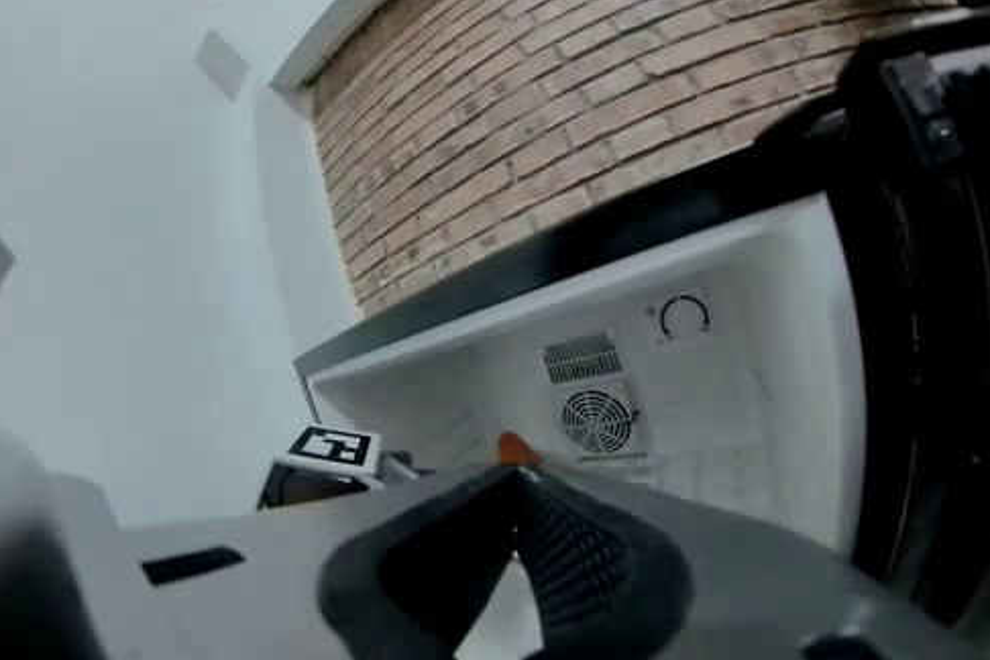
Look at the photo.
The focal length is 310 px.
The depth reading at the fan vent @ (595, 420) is 0.333 meters.
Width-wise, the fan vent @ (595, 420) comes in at 0.085 meters.
